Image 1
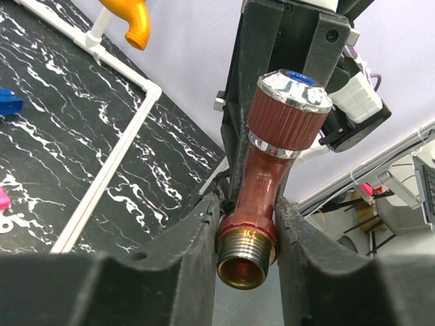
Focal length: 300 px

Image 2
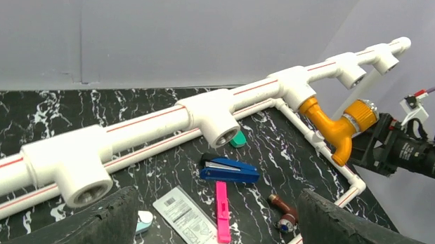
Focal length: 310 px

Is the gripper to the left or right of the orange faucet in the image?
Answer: Left
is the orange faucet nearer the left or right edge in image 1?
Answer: Left
